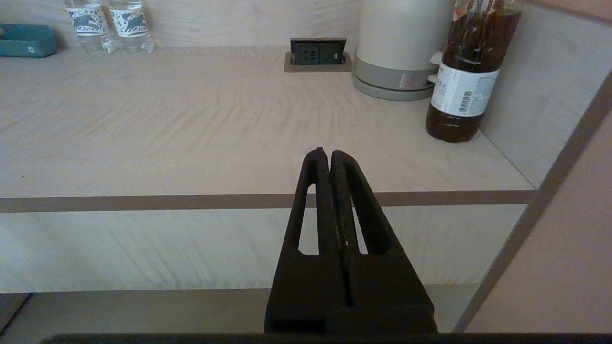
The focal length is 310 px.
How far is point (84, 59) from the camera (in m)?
0.638
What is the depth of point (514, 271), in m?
0.376
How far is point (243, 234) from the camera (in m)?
0.329
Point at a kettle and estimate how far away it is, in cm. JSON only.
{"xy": [401, 47], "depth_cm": 42.8}
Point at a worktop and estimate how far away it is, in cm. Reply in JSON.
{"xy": [191, 124], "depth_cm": 42.3}
